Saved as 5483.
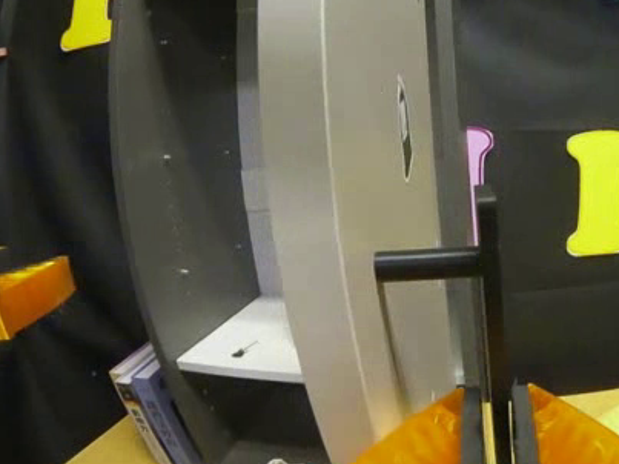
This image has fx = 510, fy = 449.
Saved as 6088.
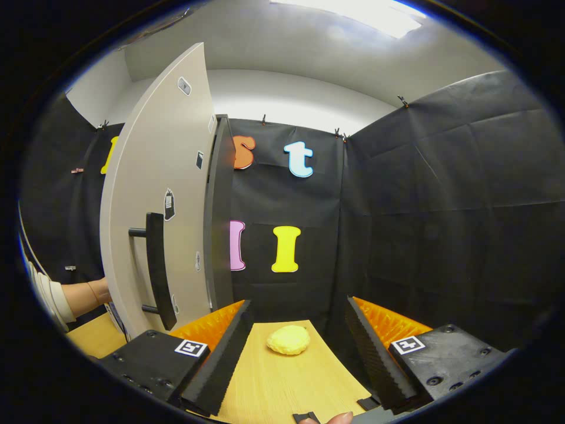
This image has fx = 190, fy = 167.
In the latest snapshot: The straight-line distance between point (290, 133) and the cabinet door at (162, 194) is 111.8 cm.
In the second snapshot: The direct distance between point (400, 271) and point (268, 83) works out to 204.7 cm.
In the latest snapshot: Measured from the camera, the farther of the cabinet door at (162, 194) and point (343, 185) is point (343, 185).
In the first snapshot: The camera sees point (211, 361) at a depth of 58.2 cm.
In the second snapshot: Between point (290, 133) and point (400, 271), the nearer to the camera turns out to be point (400, 271).
